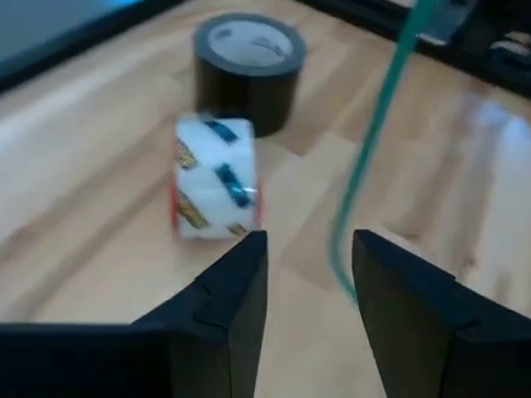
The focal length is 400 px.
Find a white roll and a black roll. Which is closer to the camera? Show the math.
White roll: at (216, 202), depth ~ 24.6 cm
Black roll: at (249, 48), depth ~ 37.0 cm
Compare the depths: 24.6 < 37.0
Closer to the camera: white roll
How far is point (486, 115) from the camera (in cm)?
47.3
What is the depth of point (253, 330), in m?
0.081
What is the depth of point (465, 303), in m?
0.064
